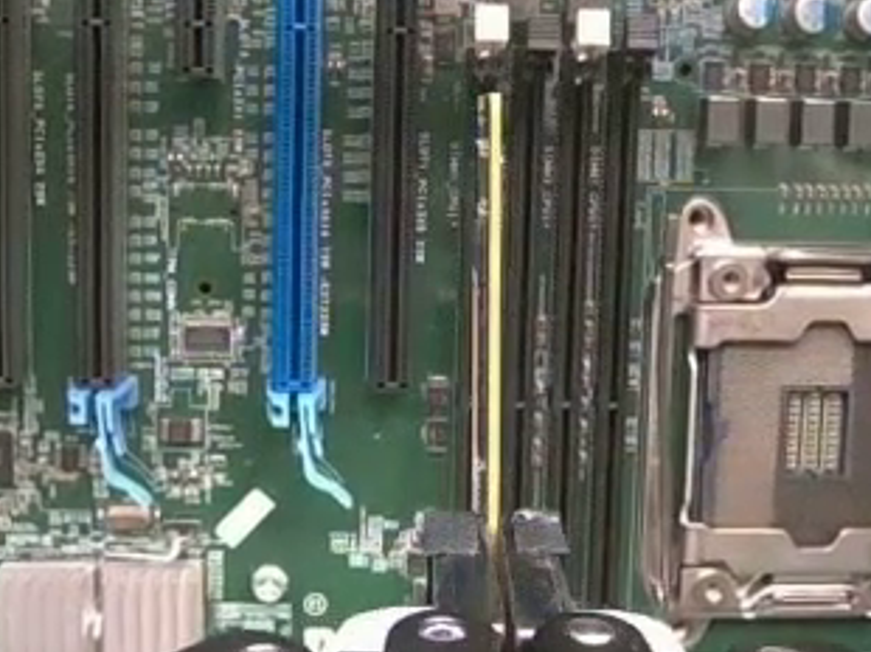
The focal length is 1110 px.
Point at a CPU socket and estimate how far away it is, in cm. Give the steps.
Location: (813, 422)
Opposite edges: (800, 616), (820, 246)
Size in the image = sqrt((820 - 800)^2 + (616 - 246)^2) = 371 px
Actual size ≈ 8.4 cm
Depth = focal length * actual size / size in the image = 1110 * 8.4 / 371 = 25.1 cm
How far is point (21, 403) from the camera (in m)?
0.238
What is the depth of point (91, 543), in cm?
24.2
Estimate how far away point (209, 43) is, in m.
0.223
